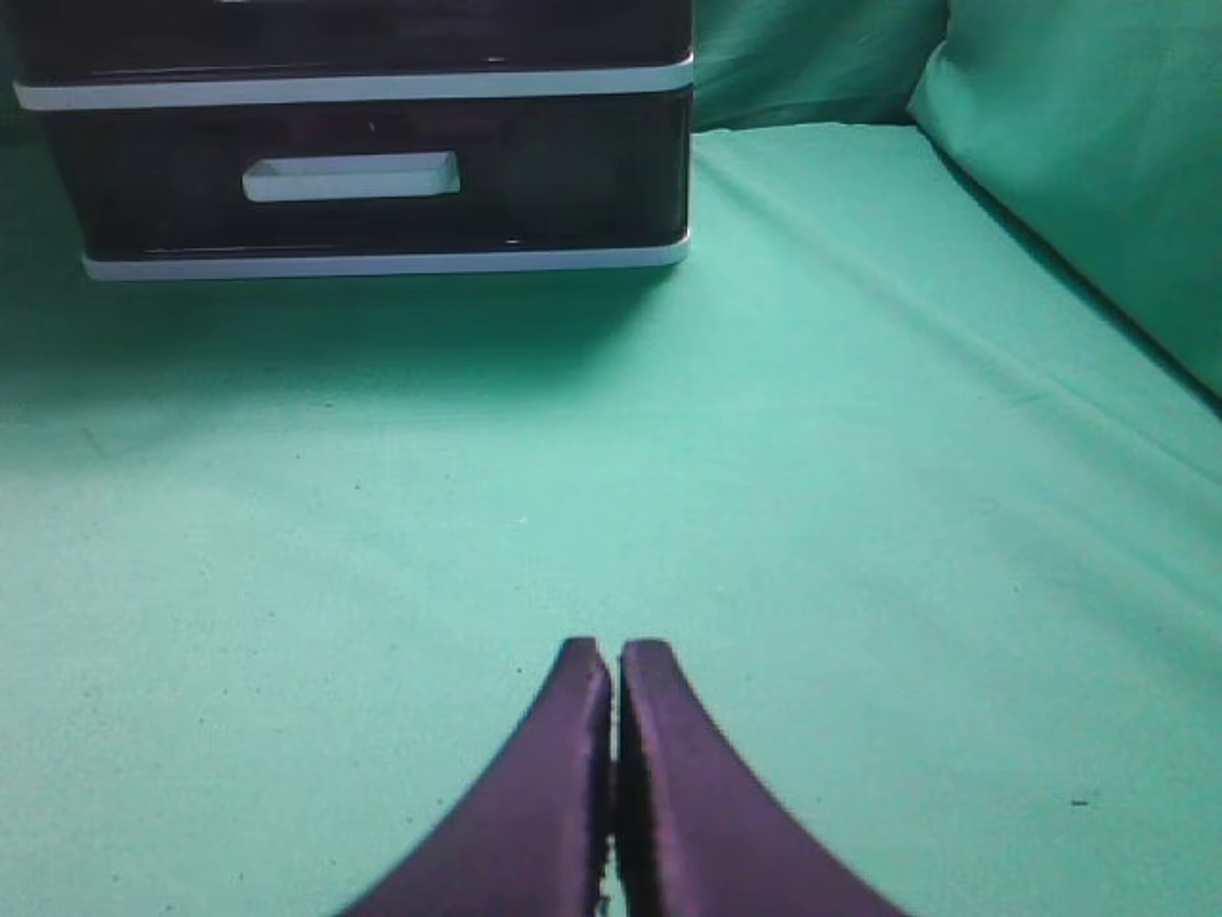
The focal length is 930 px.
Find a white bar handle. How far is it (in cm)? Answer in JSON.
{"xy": [401, 172], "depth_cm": 46.3}
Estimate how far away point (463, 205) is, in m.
0.495
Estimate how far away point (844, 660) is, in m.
0.295
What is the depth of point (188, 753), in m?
0.277
